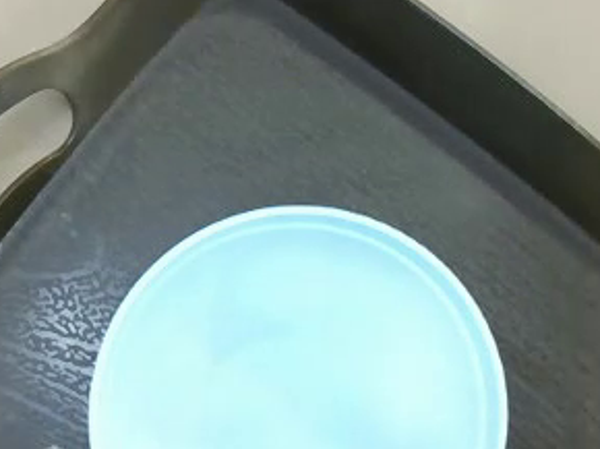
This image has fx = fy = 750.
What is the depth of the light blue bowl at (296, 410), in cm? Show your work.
True size ≈ 11.0 cm
Edge pixels: (90, 416), (505, 416)
Size in the image = 505 - 90 = 415 px
Distance from the camera = focal length × true size / size in the image = 750 × 11.0 / 415 = 19.9 cm
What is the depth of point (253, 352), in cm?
19.4
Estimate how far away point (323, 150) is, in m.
0.259
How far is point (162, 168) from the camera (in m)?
0.251
